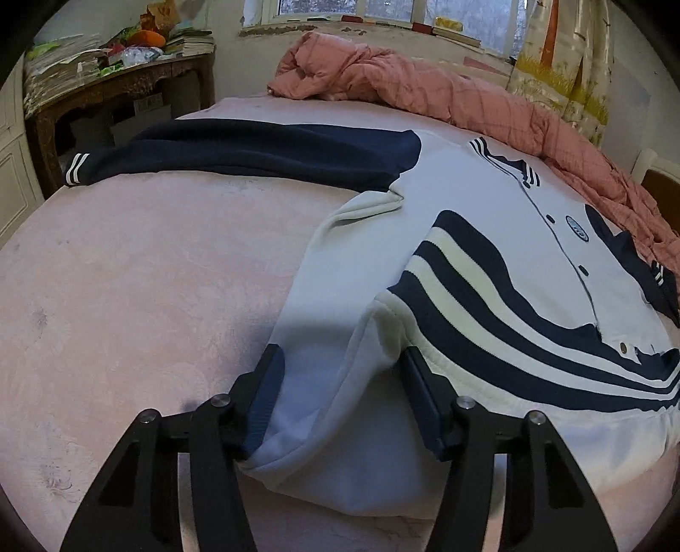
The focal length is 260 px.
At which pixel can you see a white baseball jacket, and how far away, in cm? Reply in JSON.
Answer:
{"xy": [488, 204], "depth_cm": 26.5}

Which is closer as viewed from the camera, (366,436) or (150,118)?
(366,436)

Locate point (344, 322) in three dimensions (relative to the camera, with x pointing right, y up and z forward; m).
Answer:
(0.003, -0.019, 0.133)

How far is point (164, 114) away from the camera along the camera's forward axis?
2.846 ft

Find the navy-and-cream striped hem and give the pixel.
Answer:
[488, 289]

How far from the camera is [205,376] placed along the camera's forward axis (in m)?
0.106

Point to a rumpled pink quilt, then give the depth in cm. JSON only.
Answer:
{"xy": [425, 85], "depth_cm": 58.1}

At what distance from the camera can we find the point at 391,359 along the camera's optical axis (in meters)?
0.111

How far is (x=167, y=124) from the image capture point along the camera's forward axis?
29.0 cm

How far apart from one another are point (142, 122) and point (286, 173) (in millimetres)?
1216

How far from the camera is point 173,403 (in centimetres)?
9.4

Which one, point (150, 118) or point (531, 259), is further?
point (150, 118)

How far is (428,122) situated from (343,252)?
25.11 inches

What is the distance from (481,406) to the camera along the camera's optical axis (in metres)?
0.068

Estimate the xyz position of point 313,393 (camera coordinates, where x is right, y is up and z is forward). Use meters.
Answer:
(-0.011, -0.046, 0.103)

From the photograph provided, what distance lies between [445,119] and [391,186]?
64.4cm

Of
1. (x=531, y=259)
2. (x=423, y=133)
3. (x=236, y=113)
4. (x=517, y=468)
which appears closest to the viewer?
(x=517, y=468)

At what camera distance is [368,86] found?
1.979ft

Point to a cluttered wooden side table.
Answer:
[119,80]

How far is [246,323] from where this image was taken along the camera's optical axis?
13.0 cm

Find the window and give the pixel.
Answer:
(382, 8)

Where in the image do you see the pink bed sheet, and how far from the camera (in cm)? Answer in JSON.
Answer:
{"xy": [127, 276], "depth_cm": 13.7}

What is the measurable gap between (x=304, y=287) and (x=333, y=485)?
0.333ft
